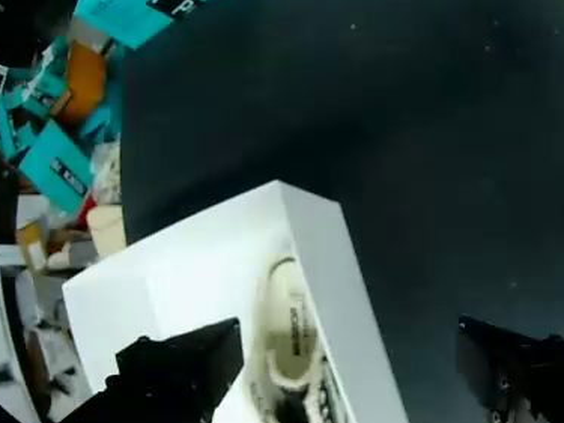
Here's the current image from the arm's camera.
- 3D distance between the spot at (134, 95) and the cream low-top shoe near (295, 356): 46.4 centimeters
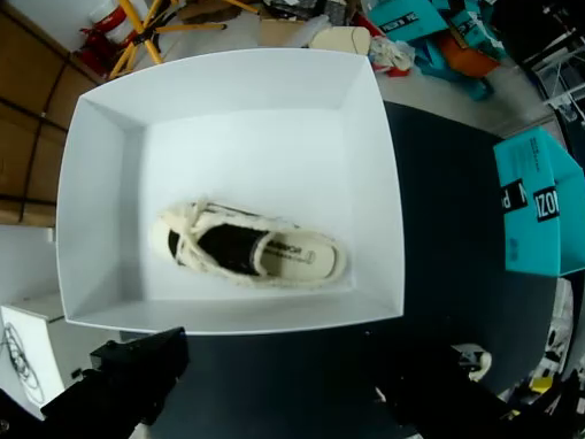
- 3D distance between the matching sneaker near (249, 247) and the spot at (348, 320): 13.3 centimeters
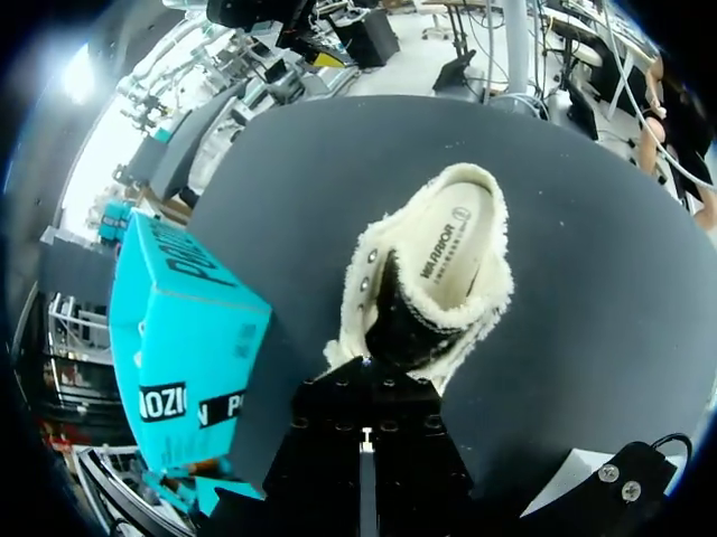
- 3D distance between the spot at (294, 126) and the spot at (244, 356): 40.0 centimeters
